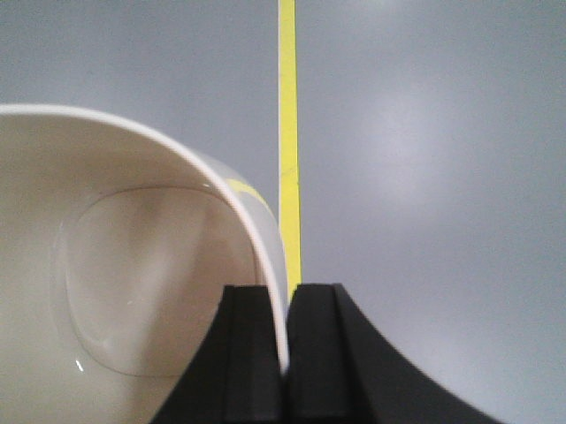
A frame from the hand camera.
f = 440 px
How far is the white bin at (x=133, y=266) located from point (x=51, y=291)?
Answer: approximately 33 mm
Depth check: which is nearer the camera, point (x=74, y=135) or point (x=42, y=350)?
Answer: point (x=74, y=135)
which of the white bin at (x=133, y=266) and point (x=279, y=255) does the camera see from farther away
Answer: the white bin at (x=133, y=266)
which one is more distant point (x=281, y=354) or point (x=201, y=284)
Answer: point (x=201, y=284)
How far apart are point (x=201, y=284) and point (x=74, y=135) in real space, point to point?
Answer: approximately 88 mm
